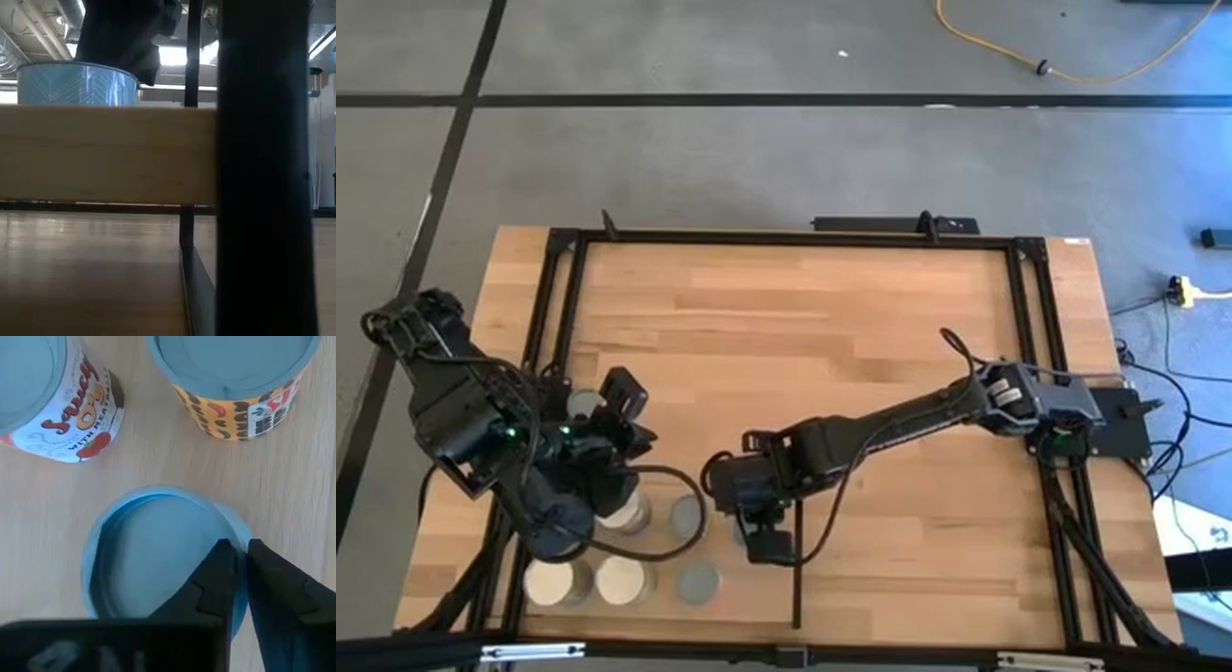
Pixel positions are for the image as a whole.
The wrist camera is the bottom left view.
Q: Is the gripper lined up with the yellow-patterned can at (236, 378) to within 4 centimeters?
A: No
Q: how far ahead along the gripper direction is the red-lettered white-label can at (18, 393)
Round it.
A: Approx. 3 centimeters
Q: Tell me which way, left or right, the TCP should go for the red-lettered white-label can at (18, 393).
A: Left
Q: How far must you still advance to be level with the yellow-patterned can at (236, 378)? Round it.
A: Approx. 2 centimeters
